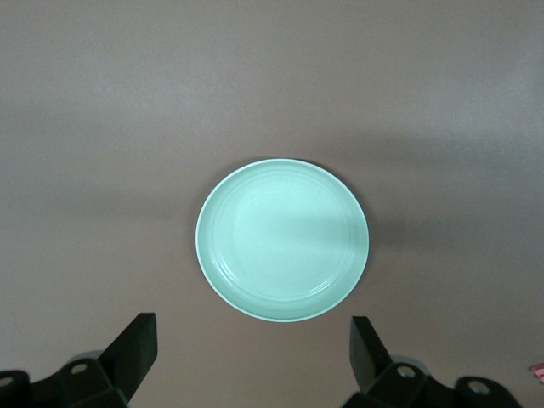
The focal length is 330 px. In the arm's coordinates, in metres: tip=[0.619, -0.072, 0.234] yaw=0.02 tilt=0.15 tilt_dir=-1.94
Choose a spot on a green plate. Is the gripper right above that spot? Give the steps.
Green plate: pixel (282, 240)
Spot straight below the gripper: (276, 216)
Offset right in the picture ≈ 0.006 m
Offset up in the picture ≈ -0.030 m
Picture right, in the arm's axes = (cos(yaw), sin(yaw)) = (cos(0.02), sin(0.02)) = (1.000, 0.020)
Picture up, in the arm's axes = (-sin(yaw), cos(yaw)) = (-0.020, 1.000)
Move = offset right × picture right + offset up × picture up = 0.006 × (1.000, 0.020) + (-0.030) × (-0.020, 1.000) = (0.007, -0.030) m
New position = tip + move = (0.619, -0.072) + (0.007, -0.030) = (0.626, -0.102) m
Length of the move = √(0.007² + (-0.030)²) = 0.031 m
Lined up (within 0.02 m)? 0.031 ≥ 0.02, so no
